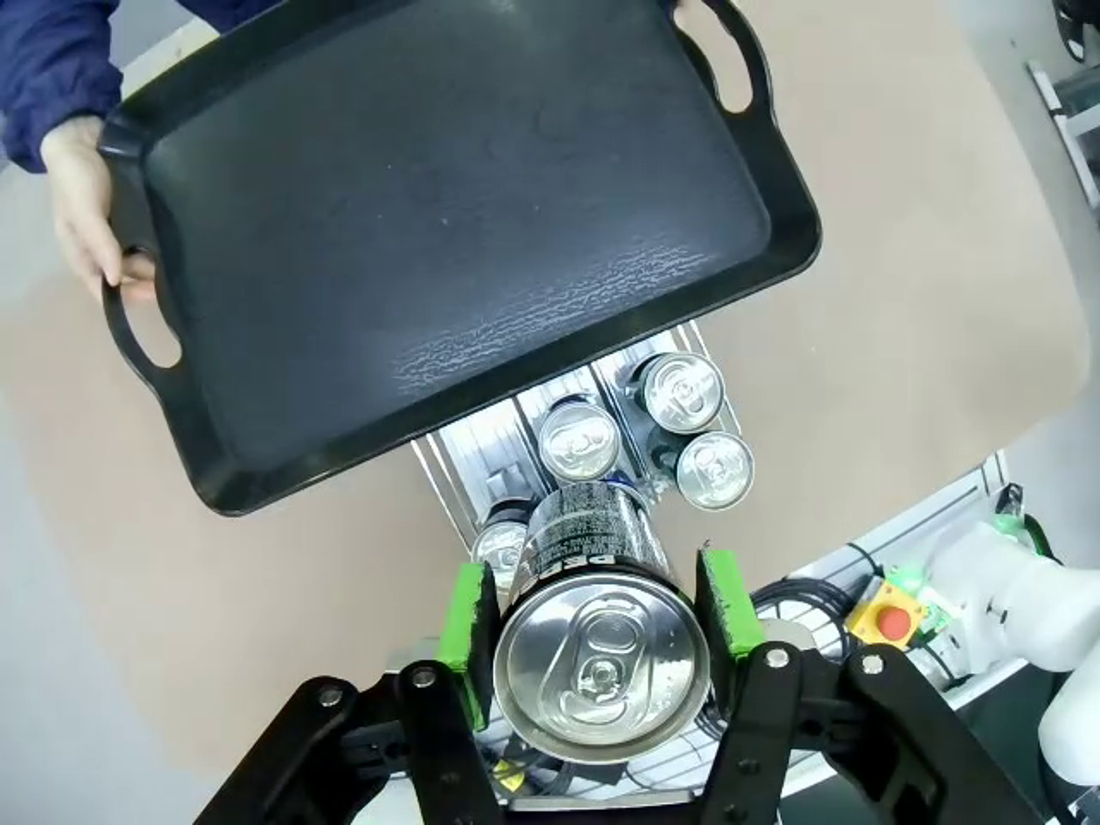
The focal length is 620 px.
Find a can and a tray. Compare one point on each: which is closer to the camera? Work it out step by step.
Can: at (678, 387), depth: about 38.2 cm
Tray: at (403, 207), depth: about 33.2 cm
Compare the depths: 33.2 < 38.2
Closer: tray
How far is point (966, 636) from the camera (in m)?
0.594
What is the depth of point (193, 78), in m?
0.302
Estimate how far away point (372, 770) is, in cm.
10.2
